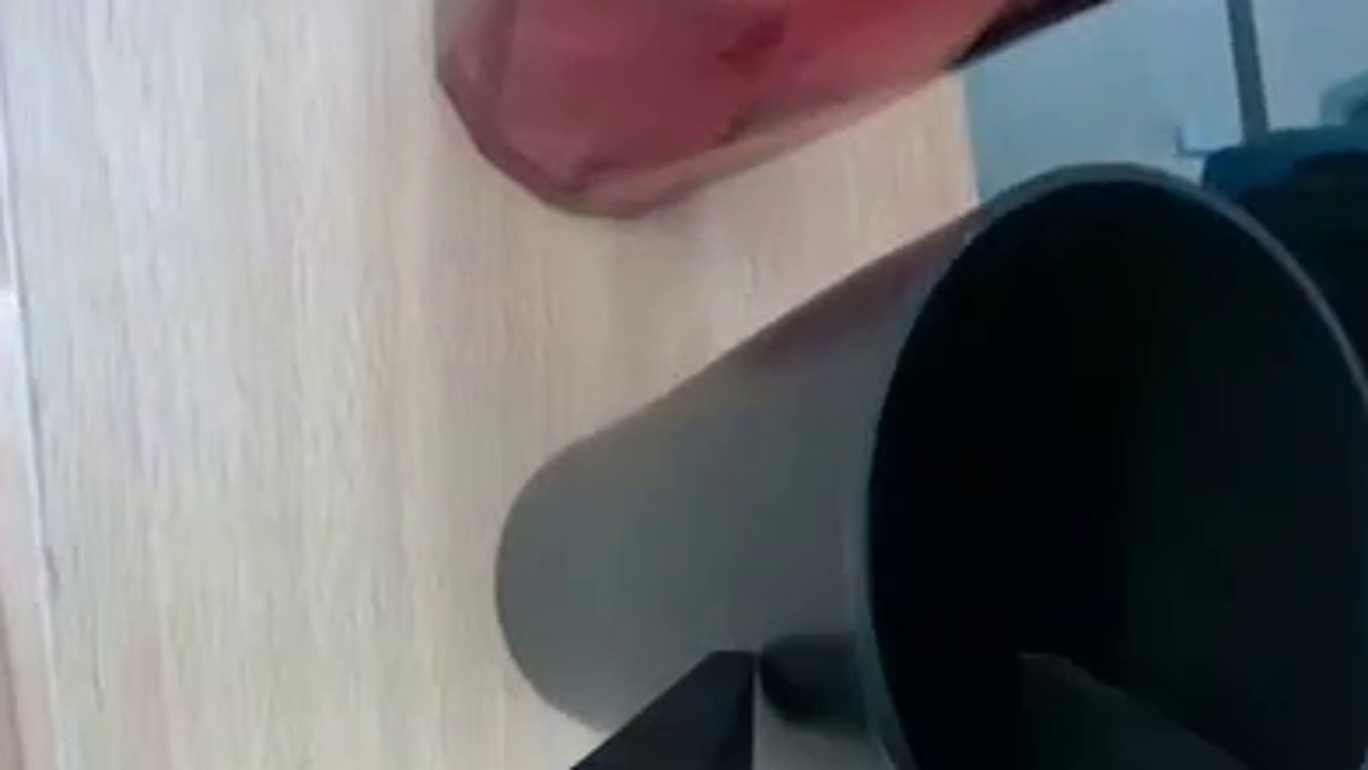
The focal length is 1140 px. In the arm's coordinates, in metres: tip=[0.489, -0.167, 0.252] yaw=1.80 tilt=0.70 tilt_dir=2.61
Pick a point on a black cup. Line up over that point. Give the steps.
Black cup: at (1037, 453)
Where the gripper would land: (543, 692)
Offset right in the picture ≈ 0.034 m
Offset up in the picture ≈ 0.031 m
Picture right, in the arm's axes = (cos(yaw), sin(yaw)) = (cos(1.80), sin(1.80)) = (-0.227, 0.974)
Picture up, in the arm's axes = (-sin(yaw), cos(yaw)) = (-0.974, -0.227)
Move = offset right × picture right + offset up × picture up = 0.034 × (-0.227, 0.974) + 0.031 × (-0.974, -0.227) = (-0.038, 0.026) m
Goal = tip + move = (0.489, -0.167) + (-0.038, 0.026) = (0.451, -0.141) m
Distance to move = √((-0.038)² + 0.026²) = 0.046 m
Lined up before moving (within 0.02 m)? 0.046 ≥ 0.02, so no
